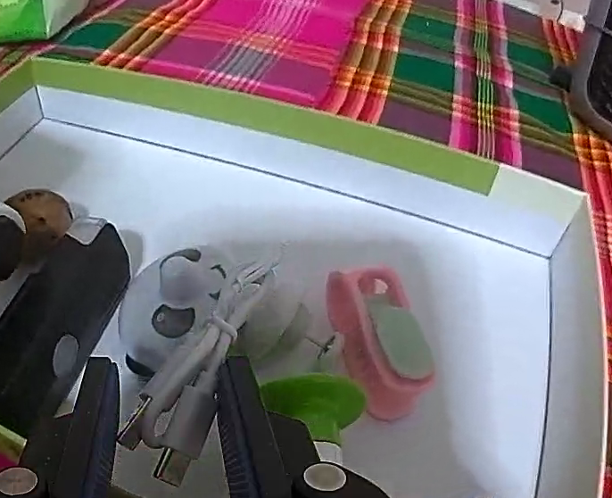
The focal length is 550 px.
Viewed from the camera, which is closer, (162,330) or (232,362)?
(232,362)

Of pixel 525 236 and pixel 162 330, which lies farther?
pixel 525 236

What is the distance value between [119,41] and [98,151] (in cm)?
11.4

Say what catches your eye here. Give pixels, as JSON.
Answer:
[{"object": "bundled white cable", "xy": [196, 382]}]

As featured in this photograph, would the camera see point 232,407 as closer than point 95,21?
Yes

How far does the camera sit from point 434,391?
0.546 feet

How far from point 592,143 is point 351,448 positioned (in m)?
0.231

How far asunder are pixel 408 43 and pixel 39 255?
265mm

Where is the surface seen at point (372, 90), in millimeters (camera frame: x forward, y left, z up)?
(285, -38, 83)

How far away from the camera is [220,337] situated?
0.437 ft

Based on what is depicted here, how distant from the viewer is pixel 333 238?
204 mm

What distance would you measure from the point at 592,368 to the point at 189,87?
0.567 ft

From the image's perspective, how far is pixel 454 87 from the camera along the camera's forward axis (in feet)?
0.990

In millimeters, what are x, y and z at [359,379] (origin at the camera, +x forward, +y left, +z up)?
(157, -17, -38)

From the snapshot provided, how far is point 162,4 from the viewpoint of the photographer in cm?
34.3

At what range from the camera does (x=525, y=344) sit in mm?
182

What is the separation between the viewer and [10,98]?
207 mm

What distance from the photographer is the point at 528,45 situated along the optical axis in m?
0.368
